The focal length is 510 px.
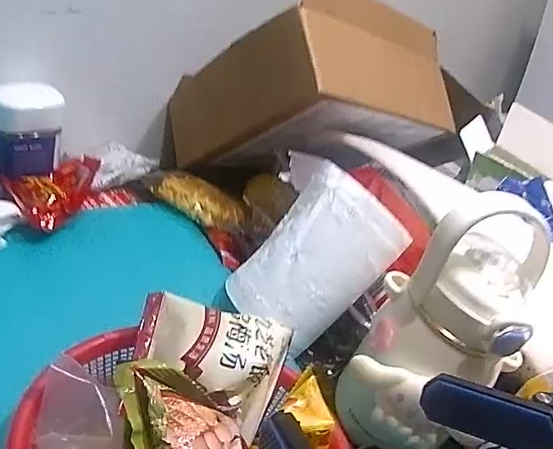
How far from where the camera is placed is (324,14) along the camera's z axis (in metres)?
0.444

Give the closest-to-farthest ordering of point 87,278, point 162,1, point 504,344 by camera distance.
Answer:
point 504,344 → point 87,278 → point 162,1

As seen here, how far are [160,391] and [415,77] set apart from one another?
45.7 cm

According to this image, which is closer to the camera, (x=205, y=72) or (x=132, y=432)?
(x=132, y=432)

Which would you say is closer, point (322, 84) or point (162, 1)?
point (322, 84)

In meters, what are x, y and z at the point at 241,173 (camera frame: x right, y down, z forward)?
(-0.039, -0.058, 0.584)

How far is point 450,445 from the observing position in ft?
0.995

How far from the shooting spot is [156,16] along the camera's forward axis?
51.9cm

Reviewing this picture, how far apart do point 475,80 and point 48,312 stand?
903 millimetres

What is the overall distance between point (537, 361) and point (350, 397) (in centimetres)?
13.7

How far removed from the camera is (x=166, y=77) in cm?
56.8

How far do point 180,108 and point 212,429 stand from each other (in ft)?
1.442

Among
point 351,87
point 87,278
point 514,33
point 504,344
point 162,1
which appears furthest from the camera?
point 514,33

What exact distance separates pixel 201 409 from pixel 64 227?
11.79 inches

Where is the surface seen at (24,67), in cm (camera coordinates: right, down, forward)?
(-24.4, -16.8, 45.9)

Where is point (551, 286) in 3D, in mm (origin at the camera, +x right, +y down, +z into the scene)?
(210, 37, 342)

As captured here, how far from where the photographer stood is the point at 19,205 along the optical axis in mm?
399

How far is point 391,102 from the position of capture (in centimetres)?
48.2

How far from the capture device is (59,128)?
18.37 inches

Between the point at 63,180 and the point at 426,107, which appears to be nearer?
the point at 63,180

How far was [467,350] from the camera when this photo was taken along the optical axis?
0.938ft

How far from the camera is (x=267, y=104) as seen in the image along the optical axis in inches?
18.03

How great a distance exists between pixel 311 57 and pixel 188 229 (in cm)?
20.0
